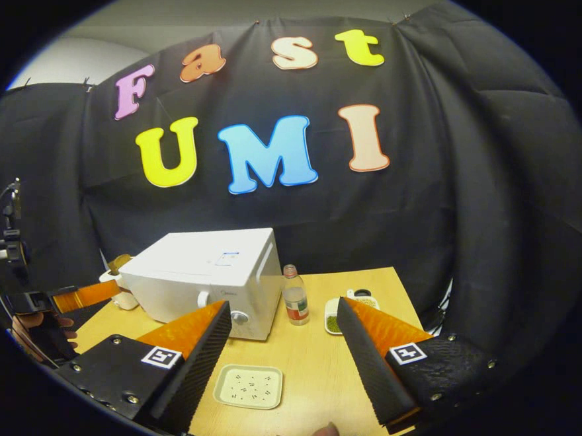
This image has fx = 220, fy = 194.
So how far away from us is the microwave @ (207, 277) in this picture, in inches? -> 16 inches from the camera.
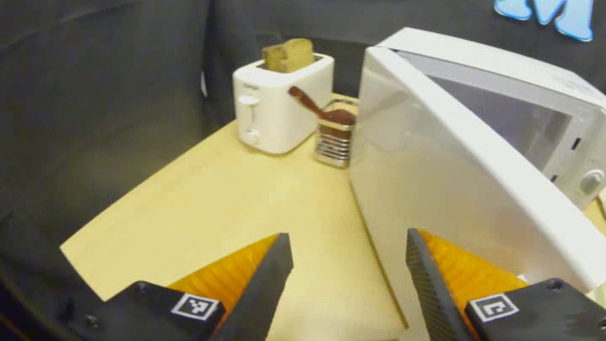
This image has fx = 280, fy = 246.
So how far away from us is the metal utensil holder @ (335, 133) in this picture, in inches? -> 19 inches from the camera.
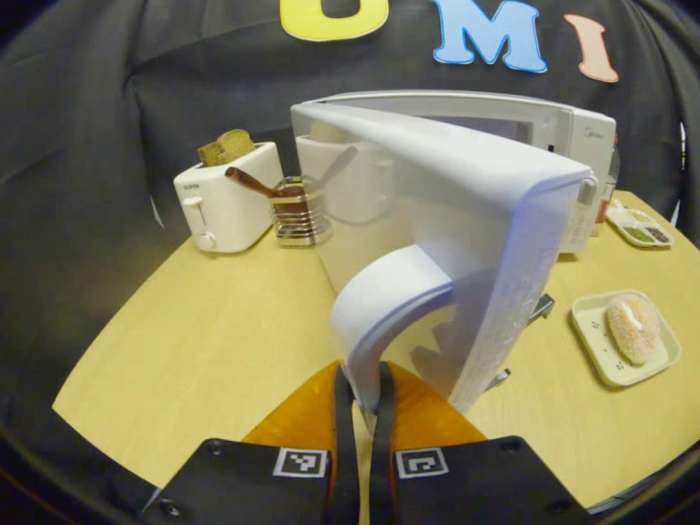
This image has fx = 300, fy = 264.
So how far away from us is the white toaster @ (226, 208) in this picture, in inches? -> 18 inches from the camera.
